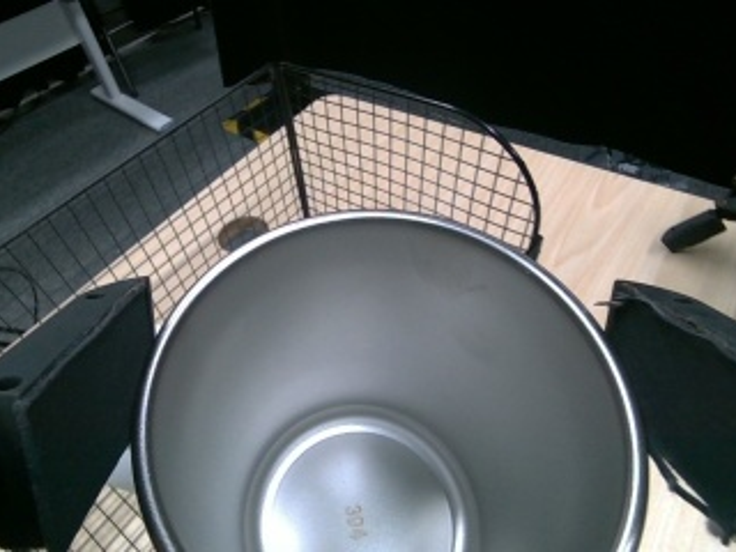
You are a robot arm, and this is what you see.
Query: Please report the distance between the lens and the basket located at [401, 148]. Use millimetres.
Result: 554 millimetres
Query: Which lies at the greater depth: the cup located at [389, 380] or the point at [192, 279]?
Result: the point at [192, 279]
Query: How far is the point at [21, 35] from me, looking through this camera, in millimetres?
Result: 1627 millimetres
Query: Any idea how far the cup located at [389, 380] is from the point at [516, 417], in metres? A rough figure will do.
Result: 0.03 metres
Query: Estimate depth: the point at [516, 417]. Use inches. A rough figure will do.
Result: 4 inches
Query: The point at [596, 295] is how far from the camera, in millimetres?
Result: 405 millimetres
